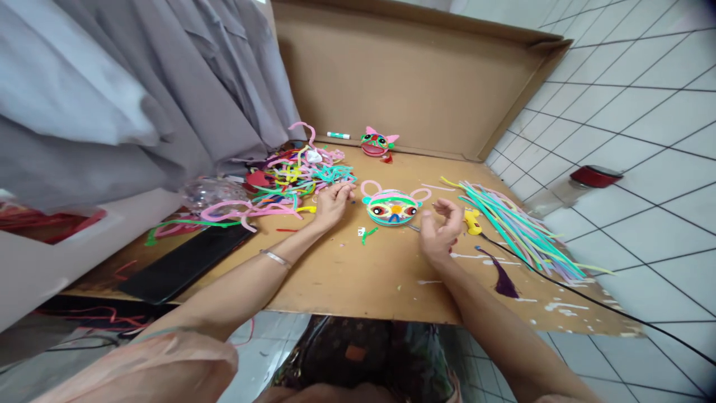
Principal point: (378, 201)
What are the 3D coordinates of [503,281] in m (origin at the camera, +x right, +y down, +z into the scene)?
(0.236, 0.200, 0.330)

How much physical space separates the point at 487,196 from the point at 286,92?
70.8 centimetres

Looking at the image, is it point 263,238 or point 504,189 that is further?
point 504,189

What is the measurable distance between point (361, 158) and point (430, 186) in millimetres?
298

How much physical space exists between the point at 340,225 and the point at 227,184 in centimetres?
24.7

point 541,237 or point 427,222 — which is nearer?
point 427,222

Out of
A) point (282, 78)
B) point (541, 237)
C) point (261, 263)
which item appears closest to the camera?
point (261, 263)

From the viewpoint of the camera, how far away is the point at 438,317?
0.886ft

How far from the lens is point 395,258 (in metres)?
0.339

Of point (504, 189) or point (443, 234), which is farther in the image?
point (504, 189)

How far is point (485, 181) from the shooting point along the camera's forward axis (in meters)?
0.655

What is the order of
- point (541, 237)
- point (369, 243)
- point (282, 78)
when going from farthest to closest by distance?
point (282, 78)
point (541, 237)
point (369, 243)

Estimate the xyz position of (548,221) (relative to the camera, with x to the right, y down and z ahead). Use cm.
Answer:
(46.2, 7.3, 47.5)

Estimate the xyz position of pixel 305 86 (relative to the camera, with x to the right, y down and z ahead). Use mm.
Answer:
(-299, -623, 715)

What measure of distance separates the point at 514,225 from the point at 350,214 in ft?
1.354

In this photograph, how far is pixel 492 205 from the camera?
49.3cm

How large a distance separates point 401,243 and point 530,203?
469mm

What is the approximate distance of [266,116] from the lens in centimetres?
43.3

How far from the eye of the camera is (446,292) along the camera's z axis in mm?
299

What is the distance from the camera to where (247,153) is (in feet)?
1.550

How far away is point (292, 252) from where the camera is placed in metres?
0.281

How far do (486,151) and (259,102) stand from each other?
875mm

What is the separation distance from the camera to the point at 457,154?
81.1 cm
